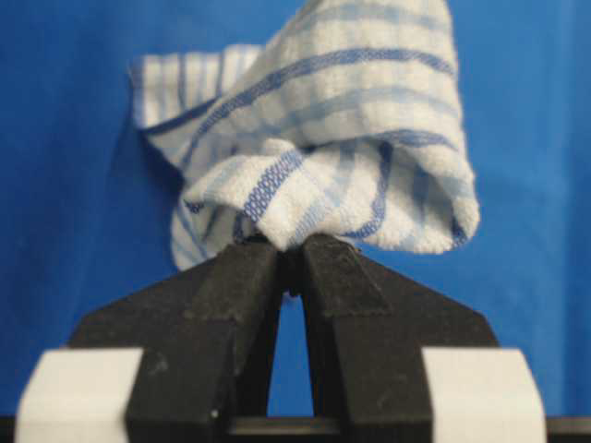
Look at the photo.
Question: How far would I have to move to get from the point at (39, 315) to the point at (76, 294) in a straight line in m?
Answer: About 0.022 metres

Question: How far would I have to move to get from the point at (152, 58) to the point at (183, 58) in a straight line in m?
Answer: About 0.021 metres

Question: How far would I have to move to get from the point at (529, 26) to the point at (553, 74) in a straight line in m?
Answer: About 0.040 metres

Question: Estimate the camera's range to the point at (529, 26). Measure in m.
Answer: About 0.402 metres

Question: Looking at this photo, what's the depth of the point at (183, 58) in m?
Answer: About 0.378 metres

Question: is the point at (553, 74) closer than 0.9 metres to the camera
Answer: Yes

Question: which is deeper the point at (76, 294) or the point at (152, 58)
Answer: The point at (152, 58)

